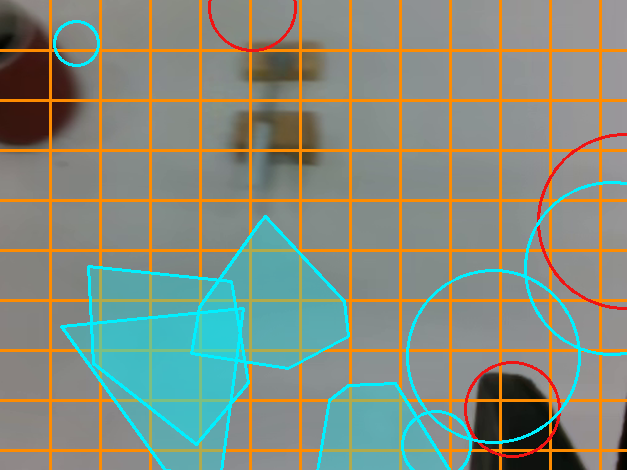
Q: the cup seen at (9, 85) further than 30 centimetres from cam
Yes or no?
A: Yes.
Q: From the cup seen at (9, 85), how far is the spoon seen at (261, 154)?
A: It's about 19.0 centimetres.
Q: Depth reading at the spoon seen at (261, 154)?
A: I'd say 53.1 centimetres.
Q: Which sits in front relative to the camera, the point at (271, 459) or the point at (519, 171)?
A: The point at (271, 459) is closer to the camera.
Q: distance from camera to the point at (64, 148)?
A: Somewhere near 59.1 centimetres.
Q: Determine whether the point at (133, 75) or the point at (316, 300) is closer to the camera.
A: The point at (316, 300) is nearer the lens.
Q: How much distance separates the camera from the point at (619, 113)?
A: Its depth is about 56.6 centimetres.
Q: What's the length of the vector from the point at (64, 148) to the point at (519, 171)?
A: Roughly 35.1 centimetres.
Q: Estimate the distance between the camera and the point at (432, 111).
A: Its depth is about 58.1 centimetres.
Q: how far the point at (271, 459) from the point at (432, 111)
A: It's about 28.6 centimetres.
